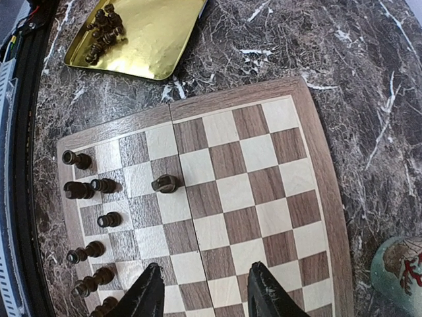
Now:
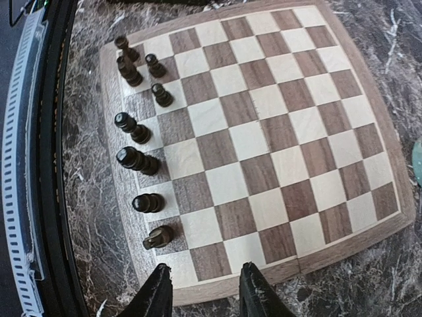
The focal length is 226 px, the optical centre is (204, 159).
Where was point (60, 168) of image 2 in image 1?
[38, 248]
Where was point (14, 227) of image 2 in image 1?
[6, 283]
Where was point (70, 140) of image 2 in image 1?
[42, 225]
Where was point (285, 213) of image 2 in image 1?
out of view
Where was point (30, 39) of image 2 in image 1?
[2, 98]
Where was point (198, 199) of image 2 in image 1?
hidden
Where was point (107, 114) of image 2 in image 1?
[67, 220]
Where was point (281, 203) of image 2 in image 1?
out of view
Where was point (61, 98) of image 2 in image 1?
[31, 179]
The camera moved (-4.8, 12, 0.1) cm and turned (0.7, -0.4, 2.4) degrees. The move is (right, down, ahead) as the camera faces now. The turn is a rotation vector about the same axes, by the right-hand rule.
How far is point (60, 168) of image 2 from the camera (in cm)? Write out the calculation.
Match in image 1: (38, 248)
Lens distortion: too large to triangulate
Estimated depth ≈ 23.0 cm
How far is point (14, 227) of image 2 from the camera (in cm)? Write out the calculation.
Match in image 1: (6, 283)
Lens distortion: too large to triangulate
Estimated depth ≈ 22.0 cm
